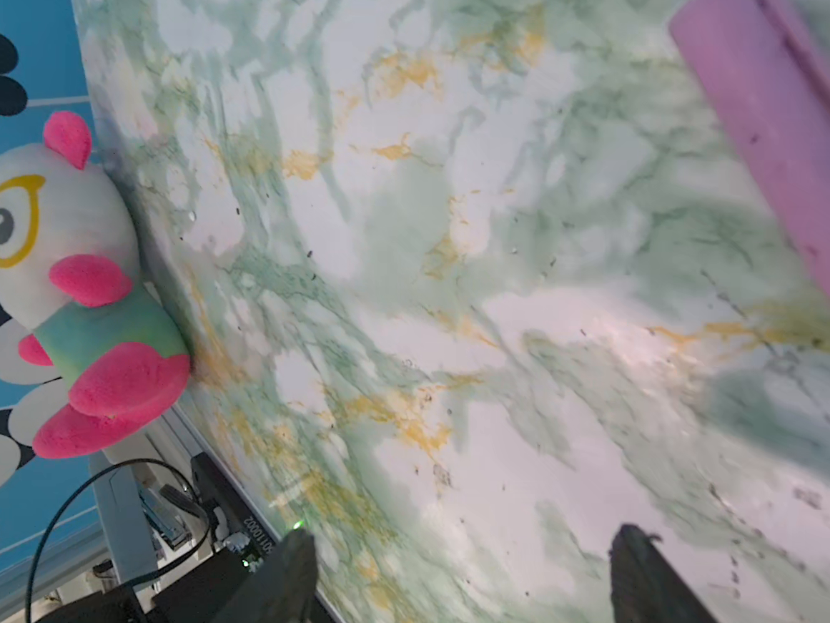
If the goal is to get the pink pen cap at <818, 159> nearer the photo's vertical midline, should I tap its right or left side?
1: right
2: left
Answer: 1
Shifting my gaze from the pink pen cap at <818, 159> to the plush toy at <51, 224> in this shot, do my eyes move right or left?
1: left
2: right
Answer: 1
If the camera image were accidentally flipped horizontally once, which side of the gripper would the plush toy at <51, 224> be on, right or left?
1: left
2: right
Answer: 2
